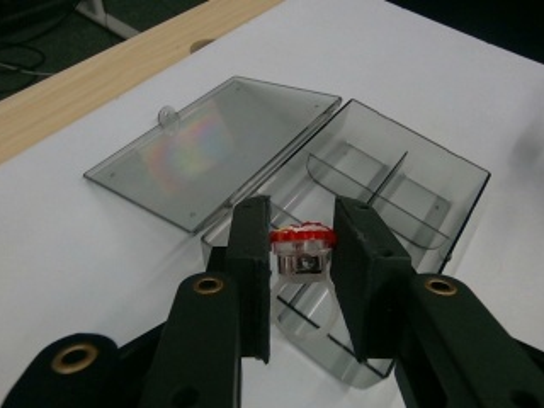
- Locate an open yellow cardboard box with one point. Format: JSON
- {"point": null}
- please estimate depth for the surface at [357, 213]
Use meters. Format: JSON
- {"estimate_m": 0.096}
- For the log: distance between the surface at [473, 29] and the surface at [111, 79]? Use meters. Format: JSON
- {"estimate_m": 0.497}
